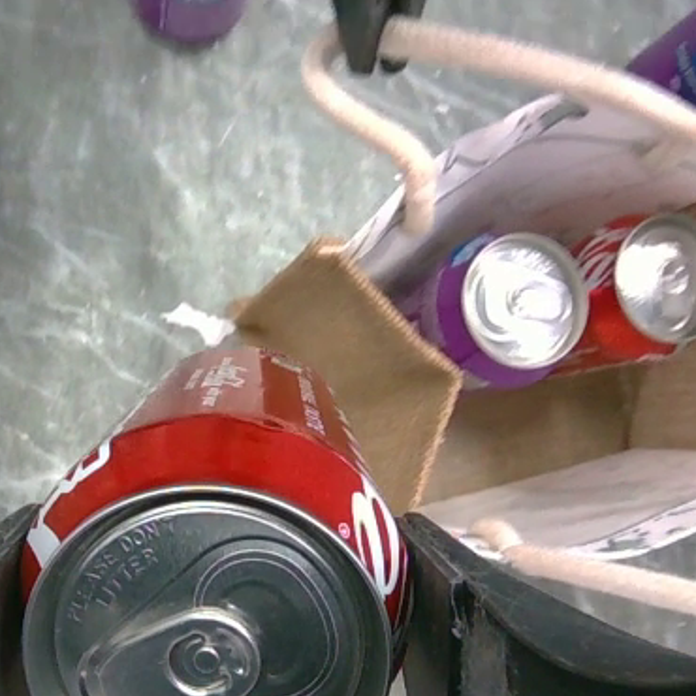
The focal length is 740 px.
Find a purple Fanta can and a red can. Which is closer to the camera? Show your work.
Purple Fanta can: at (185, 25), depth ≈ 36.8 cm
Red can: at (657, 271), depth ≈ 30.5 cm
Depths: 30.5 < 36.8
Closer to the camera: red can
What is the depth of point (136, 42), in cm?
38.7
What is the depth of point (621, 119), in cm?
25.8
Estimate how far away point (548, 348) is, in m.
0.295
